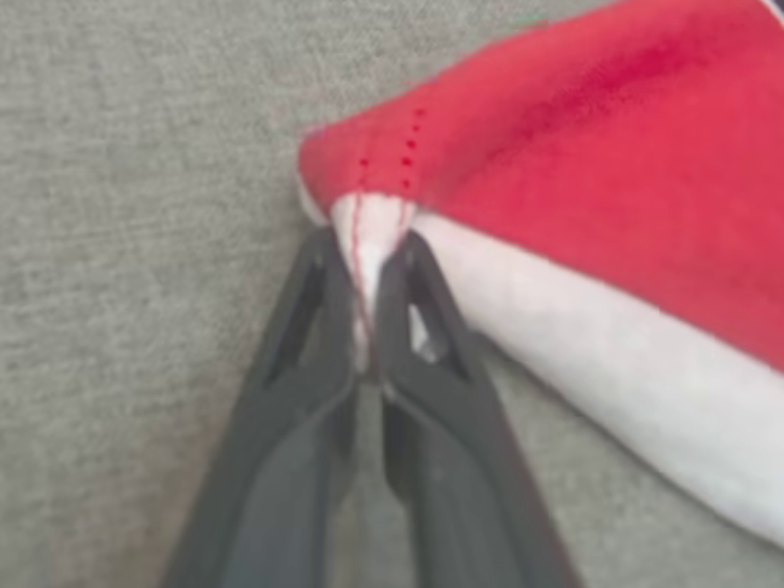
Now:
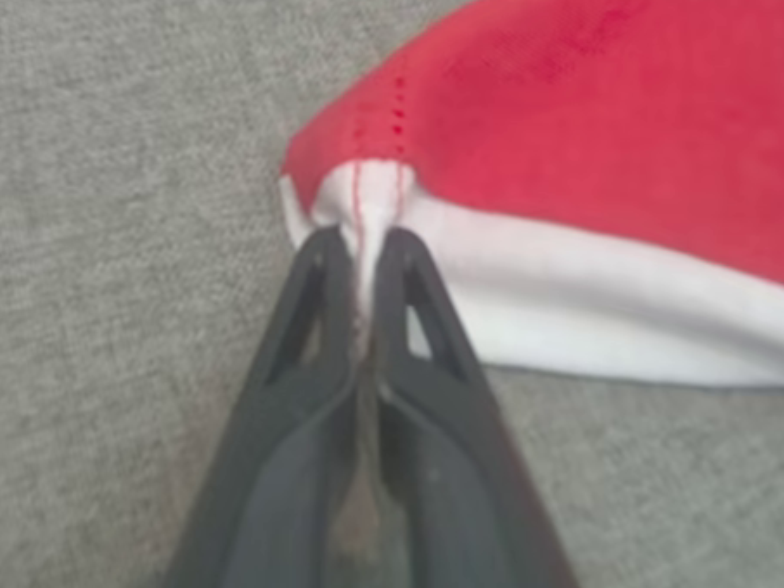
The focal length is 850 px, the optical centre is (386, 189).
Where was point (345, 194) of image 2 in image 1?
moved
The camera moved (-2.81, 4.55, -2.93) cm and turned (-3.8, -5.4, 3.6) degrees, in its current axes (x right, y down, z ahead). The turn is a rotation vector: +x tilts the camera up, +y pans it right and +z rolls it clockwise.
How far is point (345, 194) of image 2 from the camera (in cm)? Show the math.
Match in image 1: it moved, so can't triangulate
Estimated depth ≈ 10.2 cm
